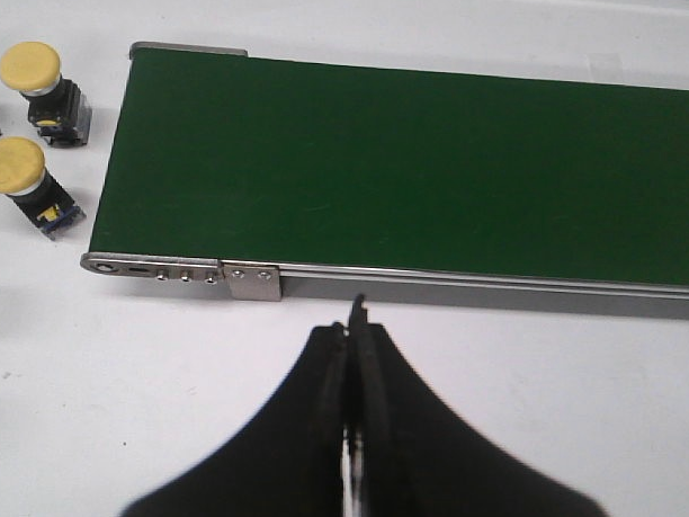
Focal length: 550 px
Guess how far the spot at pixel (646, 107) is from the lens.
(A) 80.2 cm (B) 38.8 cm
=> (B)
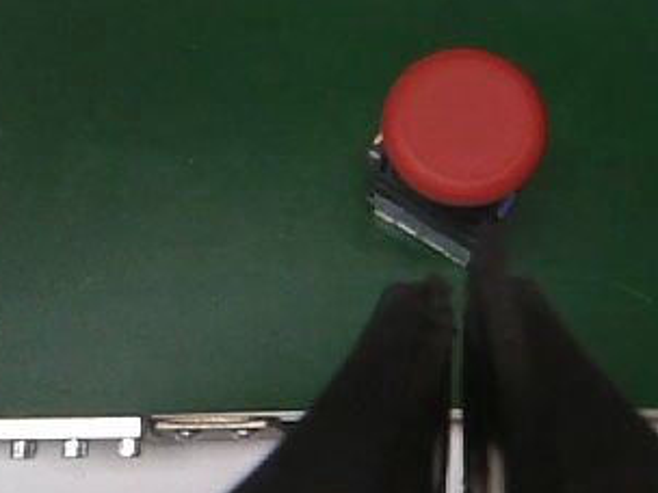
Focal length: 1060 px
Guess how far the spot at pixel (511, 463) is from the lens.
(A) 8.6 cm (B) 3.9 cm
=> (A)
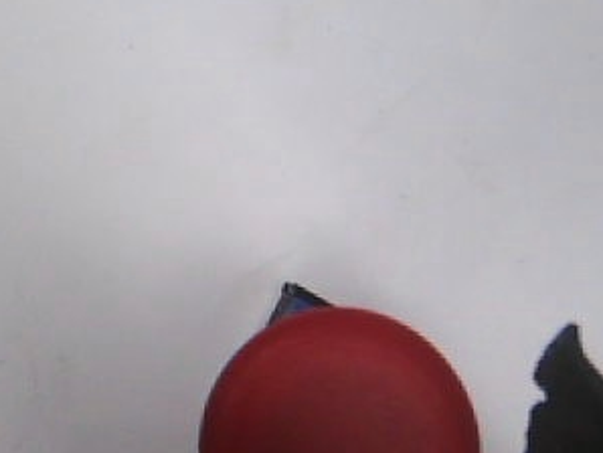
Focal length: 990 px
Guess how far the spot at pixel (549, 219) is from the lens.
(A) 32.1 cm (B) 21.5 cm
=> (B)
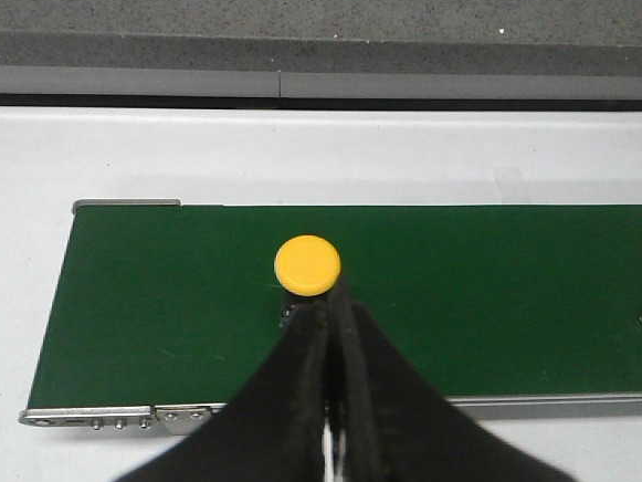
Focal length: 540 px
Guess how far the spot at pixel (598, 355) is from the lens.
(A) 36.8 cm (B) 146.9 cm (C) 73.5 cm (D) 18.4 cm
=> (A)
